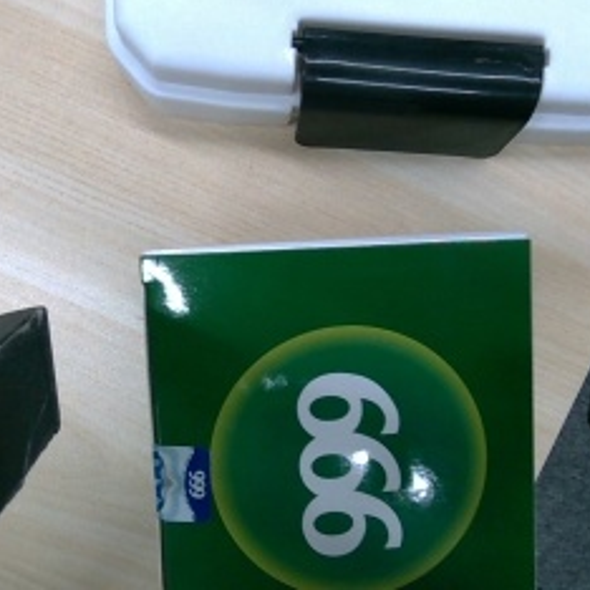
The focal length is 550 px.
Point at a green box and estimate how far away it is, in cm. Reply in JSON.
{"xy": [341, 349], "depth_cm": 10.5}
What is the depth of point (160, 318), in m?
0.104
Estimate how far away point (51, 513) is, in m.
0.182
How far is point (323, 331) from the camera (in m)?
0.104
